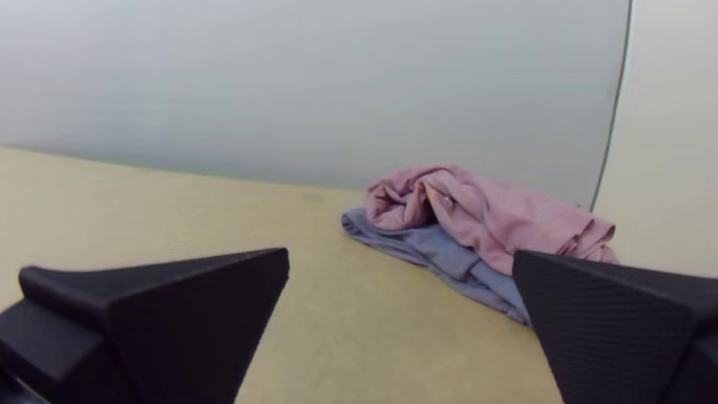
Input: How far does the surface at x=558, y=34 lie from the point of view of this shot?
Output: Roughly 53.7 centimeters.
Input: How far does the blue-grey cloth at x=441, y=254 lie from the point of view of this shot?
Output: Roughly 35.5 centimeters.
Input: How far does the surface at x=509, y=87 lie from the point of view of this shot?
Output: Roughly 57.5 centimeters.
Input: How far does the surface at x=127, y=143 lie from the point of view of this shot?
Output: Roughly 57.3 centimeters.
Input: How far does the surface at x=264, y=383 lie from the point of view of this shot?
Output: Roughly 22.0 centimeters.
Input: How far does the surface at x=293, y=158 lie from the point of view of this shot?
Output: Roughly 60.3 centimeters.
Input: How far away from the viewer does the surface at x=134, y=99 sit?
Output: About 54.8 centimeters.
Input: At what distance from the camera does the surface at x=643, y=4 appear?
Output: That's 47.9 centimeters.
